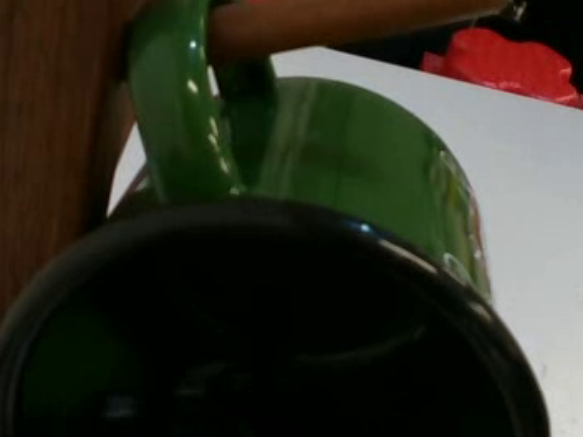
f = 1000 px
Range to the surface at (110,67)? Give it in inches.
About 6.2 in.
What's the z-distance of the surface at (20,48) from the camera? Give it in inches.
6.1 in, roughly.
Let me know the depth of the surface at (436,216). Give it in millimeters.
Estimated at 170 mm.
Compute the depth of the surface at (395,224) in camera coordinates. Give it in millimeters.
Around 158 mm.
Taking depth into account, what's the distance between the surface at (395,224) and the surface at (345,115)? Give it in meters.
They're about 0.034 m apart.
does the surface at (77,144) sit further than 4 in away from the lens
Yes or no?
Yes.
